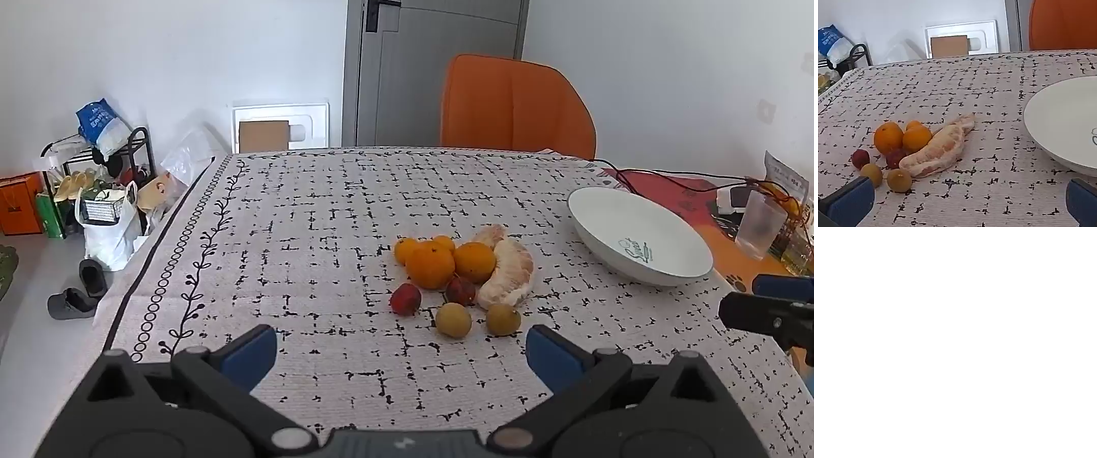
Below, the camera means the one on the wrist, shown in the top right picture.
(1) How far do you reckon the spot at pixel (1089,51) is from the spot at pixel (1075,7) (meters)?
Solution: My estimate is 0.273 metres.
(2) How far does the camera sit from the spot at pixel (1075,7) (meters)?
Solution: Somewhere near 0.778 metres.
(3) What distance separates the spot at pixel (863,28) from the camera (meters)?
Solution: About 2.000 metres.
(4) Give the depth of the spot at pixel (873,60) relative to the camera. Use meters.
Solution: 2.106 metres, roughly.
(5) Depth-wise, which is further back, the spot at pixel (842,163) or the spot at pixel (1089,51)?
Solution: The more distant is the spot at pixel (1089,51).
